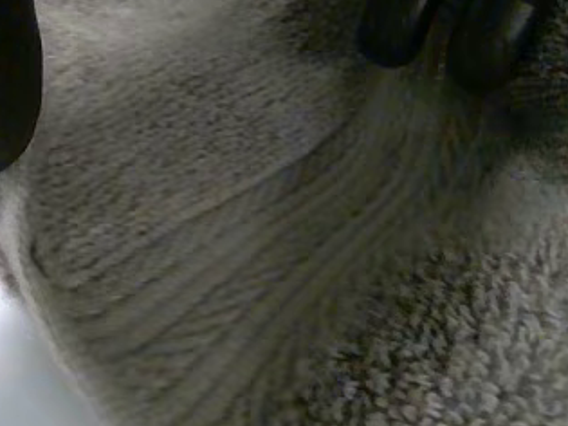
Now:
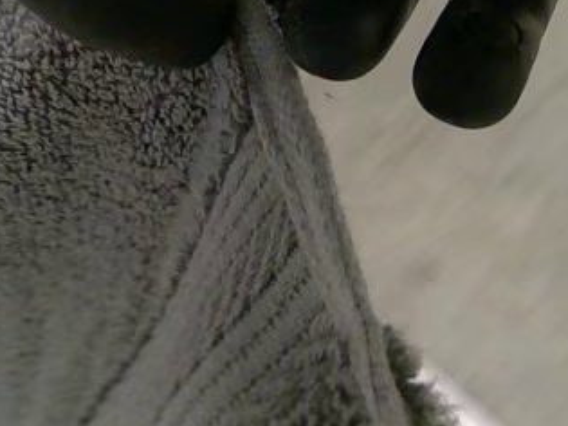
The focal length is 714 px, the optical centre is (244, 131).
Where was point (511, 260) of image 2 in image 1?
out of view
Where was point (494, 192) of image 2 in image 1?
out of view
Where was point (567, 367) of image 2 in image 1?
out of view
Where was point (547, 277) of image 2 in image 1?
out of view
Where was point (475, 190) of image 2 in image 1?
out of view
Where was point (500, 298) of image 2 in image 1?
out of view
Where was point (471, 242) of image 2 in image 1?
out of view
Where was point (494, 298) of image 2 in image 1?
out of view
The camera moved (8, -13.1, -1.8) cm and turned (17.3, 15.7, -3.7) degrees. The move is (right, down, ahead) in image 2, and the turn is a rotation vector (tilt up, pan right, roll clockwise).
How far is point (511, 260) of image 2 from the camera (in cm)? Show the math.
In image 1: out of view, so can't triangulate
Depth by eye ≈ 63.5 cm
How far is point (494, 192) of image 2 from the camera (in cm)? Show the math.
In image 1: out of view, so can't triangulate
Depth by eye ≈ 63.9 cm
